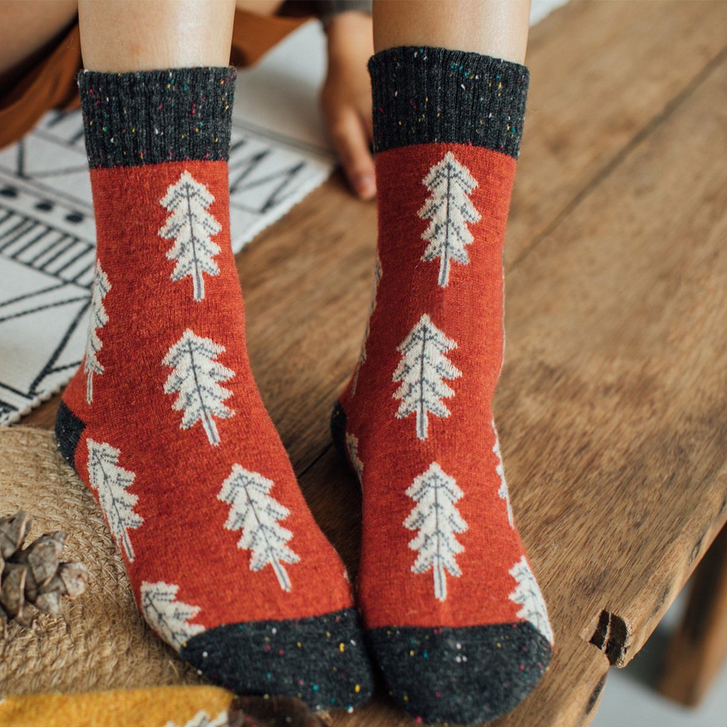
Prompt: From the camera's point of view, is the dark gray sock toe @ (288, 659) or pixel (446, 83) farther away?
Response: pixel (446, 83)

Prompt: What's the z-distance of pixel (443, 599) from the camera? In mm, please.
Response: 590 mm

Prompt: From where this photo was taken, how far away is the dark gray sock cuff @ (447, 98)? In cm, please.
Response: 67.2 cm

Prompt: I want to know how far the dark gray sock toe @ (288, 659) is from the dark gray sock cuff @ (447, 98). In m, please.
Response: 0.299 m

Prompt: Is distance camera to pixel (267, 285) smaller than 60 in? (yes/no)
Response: yes

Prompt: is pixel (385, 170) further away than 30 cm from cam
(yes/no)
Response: yes

